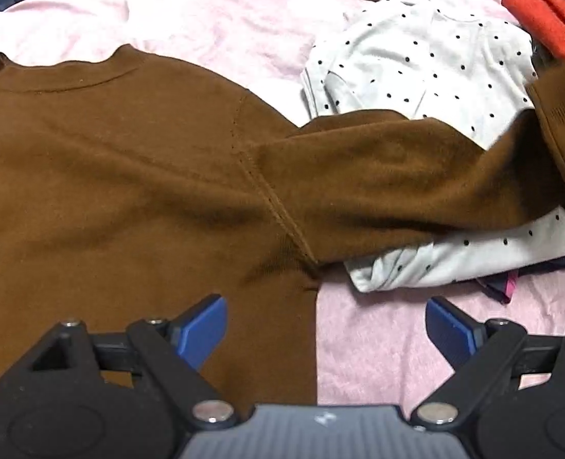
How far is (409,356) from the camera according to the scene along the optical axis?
24.9 centimetres

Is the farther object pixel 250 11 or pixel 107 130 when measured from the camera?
pixel 250 11

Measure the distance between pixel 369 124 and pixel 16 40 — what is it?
1.318 feet

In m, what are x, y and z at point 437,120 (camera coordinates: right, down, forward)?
(0.115, -0.082, 0.264)

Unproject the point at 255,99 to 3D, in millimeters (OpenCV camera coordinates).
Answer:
(-26, -116, 331)

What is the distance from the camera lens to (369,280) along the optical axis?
258mm

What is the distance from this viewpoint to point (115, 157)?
0.903 feet

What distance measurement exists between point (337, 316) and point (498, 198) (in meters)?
0.140

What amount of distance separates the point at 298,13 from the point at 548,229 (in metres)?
0.357

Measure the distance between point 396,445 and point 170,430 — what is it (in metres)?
0.037

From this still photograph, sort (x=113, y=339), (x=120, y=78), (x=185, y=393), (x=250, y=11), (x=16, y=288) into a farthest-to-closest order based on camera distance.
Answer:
1. (x=250, y=11)
2. (x=120, y=78)
3. (x=16, y=288)
4. (x=113, y=339)
5. (x=185, y=393)

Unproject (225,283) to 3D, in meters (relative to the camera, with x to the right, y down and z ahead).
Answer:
(-0.037, 0.035, 0.250)

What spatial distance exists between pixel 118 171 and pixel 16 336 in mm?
144

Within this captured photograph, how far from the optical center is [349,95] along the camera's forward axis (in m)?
0.305

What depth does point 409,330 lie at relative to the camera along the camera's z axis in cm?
26.0

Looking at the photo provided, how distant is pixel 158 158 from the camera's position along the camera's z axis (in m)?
0.284

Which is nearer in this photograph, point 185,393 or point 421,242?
point 185,393

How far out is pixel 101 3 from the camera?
0.374 m

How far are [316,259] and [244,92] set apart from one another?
17.0cm

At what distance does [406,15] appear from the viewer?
1.006 feet

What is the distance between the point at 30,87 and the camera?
299 millimetres

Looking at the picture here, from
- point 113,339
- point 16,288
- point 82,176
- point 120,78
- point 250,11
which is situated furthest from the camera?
point 250,11
